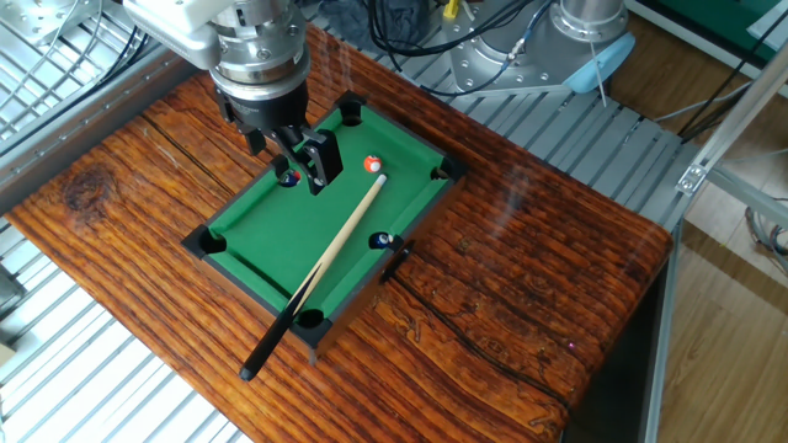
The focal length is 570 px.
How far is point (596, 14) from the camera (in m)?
0.790
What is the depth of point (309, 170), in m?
0.582
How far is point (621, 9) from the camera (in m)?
0.789
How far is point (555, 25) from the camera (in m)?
0.845
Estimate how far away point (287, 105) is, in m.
0.515
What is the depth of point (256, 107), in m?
0.506
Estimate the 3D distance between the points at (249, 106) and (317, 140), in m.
0.069
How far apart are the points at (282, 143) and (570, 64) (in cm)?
51.9
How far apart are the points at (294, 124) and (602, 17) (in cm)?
50.0
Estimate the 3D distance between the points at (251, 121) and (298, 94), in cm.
5.0
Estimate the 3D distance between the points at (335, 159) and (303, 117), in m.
0.053
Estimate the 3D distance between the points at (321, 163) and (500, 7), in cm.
52.9
